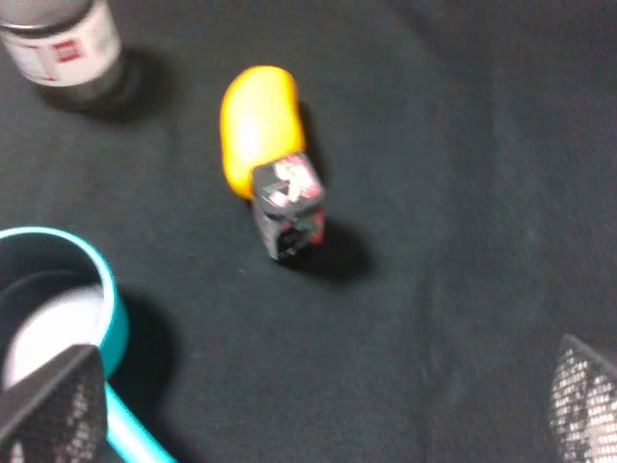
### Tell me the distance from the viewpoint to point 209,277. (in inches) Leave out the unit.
17.3

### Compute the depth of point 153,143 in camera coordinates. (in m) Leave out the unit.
0.493

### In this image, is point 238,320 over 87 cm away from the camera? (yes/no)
no

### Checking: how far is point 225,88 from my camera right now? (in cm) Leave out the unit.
52.2

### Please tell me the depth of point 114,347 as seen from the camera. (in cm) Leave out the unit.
38.3

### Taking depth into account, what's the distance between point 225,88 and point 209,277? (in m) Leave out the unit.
0.184

